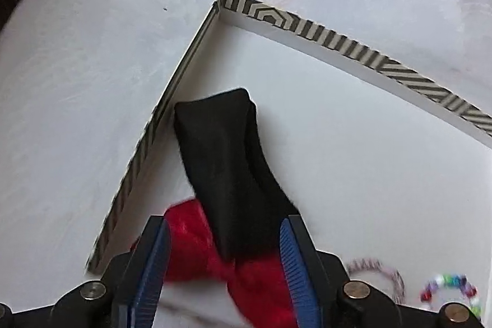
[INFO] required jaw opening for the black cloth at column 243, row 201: 46 mm
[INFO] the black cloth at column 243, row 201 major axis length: 102 mm
